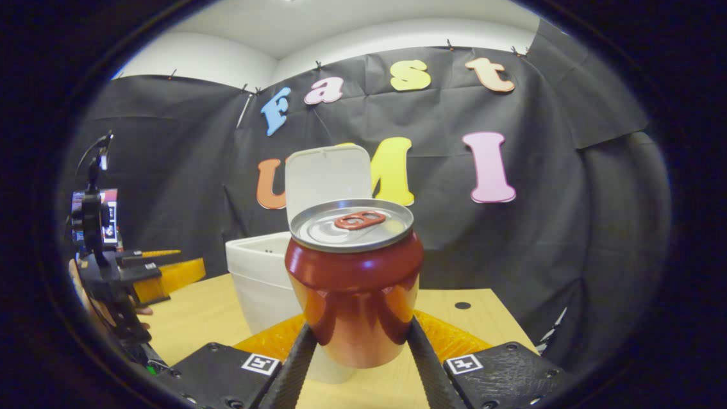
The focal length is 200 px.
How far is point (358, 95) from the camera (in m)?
0.80
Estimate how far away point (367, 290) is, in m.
0.07
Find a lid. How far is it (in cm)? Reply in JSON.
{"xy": [349, 225], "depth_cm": 8.5}
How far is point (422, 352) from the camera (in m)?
0.08
